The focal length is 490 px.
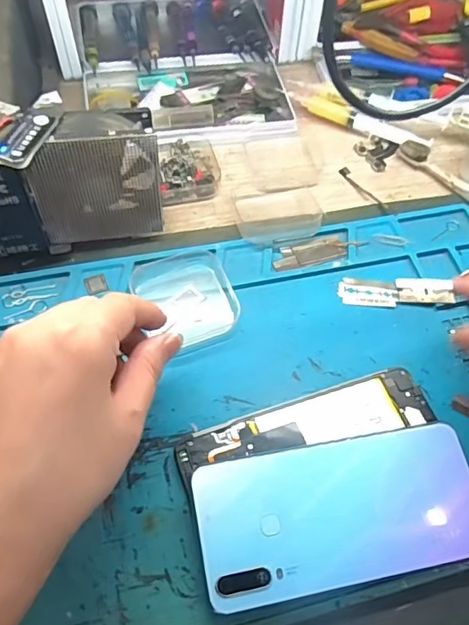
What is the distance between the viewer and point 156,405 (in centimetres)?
29.3

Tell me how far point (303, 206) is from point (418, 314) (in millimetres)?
125

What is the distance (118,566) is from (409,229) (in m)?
0.307

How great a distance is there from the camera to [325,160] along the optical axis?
1.393 feet

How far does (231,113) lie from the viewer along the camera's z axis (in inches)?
17.60

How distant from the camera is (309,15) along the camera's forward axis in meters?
0.460

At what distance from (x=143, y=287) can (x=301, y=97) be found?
9.27 inches

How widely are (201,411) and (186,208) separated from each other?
0.565 ft

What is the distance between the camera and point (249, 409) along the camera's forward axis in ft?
0.968

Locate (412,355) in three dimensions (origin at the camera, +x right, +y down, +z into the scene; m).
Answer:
(0.119, 0.029, 0.322)

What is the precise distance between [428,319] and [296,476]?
0.154 m

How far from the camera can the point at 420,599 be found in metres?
0.239

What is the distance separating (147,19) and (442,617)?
21.58 inches

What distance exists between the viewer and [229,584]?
228 millimetres

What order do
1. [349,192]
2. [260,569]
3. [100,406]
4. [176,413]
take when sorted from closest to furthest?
[100,406] → [260,569] → [176,413] → [349,192]

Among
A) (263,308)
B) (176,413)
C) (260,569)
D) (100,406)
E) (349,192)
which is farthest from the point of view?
(349,192)

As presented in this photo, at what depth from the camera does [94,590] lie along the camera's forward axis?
235 mm

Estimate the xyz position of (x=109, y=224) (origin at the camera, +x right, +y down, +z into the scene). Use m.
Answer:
(-0.087, -0.060, 0.351)

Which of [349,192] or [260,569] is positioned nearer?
[260,569]

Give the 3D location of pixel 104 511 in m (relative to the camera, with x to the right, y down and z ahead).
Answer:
(-0.071, 0.108, 0.258)

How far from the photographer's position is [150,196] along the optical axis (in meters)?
0.347

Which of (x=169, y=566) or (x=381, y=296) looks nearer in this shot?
(x=169, y=566)

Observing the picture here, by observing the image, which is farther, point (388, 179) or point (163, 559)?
point (388, 179)
